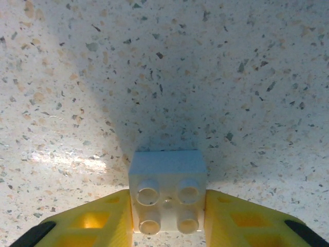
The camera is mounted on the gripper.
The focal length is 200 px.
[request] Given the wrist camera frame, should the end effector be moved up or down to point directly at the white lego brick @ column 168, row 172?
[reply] up
